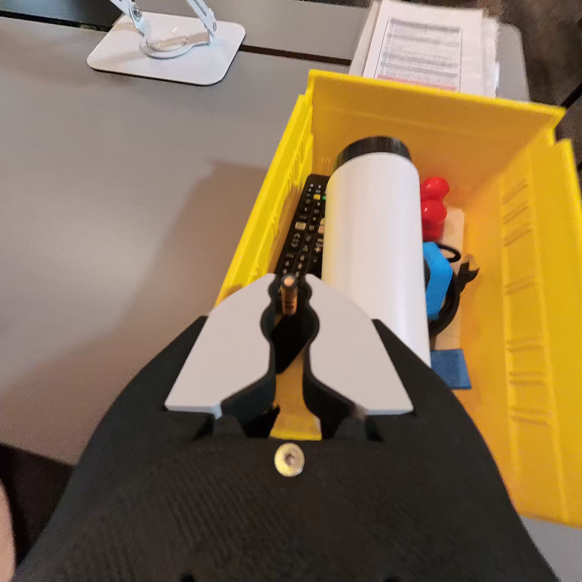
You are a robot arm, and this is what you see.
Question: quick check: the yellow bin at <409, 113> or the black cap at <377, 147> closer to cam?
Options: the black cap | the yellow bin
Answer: the black cap

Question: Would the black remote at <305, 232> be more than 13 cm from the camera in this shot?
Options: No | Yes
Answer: Yes

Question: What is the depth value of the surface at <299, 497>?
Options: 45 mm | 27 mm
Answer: 45 mm

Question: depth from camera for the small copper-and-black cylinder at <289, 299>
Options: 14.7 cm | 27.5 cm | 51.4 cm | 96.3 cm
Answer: 14.7 cm

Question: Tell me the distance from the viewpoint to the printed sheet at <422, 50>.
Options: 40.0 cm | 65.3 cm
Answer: 40.0 cm

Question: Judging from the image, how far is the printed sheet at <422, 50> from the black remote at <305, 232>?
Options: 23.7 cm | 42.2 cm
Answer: 42.2 cm

